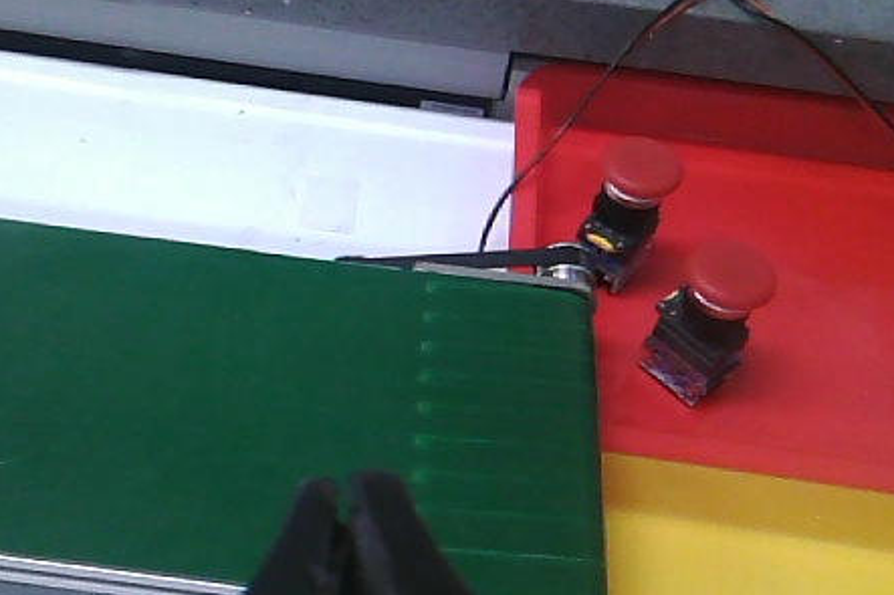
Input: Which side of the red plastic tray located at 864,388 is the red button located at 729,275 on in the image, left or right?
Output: Left
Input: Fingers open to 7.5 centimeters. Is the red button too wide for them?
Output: No
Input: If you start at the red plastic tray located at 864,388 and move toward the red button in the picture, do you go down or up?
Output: Up
